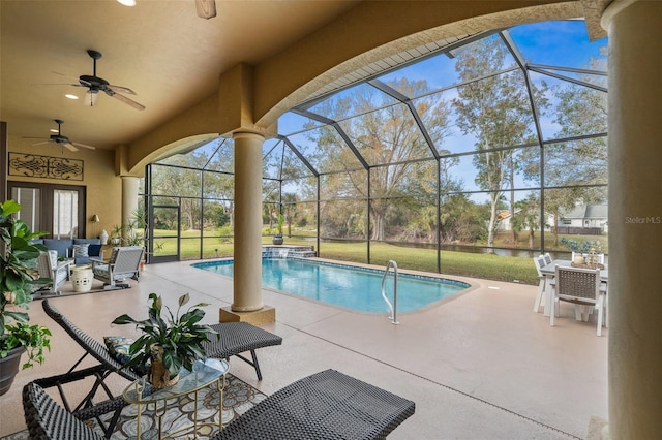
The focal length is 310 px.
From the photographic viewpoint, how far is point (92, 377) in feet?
9.52

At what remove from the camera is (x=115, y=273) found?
6523 millimetres

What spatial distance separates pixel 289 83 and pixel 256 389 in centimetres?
315

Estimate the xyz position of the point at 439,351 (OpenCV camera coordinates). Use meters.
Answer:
(1.21, 1.47, 3.49)

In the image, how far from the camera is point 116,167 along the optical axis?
368 inches

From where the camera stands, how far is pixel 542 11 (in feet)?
6.82

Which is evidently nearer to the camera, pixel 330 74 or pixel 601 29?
pixel 601 29

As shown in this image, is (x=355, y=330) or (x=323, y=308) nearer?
(x=355, y=330)

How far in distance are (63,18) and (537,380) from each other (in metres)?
5.74

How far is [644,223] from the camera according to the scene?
1.49 metres

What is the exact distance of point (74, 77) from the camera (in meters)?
4.54

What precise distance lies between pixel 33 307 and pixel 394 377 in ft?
20.0

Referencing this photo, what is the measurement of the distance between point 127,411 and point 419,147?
961 cm

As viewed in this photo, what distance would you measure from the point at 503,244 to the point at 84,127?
36.5ft

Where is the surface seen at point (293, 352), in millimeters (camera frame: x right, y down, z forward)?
(-410, 1444, 3398)

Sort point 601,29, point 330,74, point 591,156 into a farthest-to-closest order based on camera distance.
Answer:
1. point 591,156
2. point 330,74
3. point 601,29

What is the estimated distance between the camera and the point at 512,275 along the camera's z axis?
8.34m

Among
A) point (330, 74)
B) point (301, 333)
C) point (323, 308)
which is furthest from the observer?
point (323, 308)

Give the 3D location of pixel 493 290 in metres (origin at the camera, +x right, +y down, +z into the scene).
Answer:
(3.45, 1.50, 6.62)

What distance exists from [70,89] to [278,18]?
13.4ft

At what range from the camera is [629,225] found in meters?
1.56

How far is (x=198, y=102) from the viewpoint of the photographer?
5434 mm

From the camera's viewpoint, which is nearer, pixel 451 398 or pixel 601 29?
pixel 601 29
